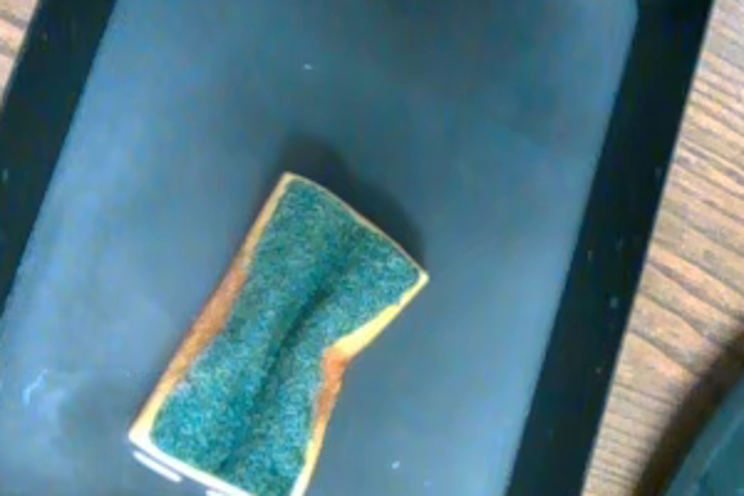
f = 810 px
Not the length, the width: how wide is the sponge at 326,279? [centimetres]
Something like 4.6cm.

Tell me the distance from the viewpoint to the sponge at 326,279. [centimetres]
The depth is 23.8cm.

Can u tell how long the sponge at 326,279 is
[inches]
around 3.5in

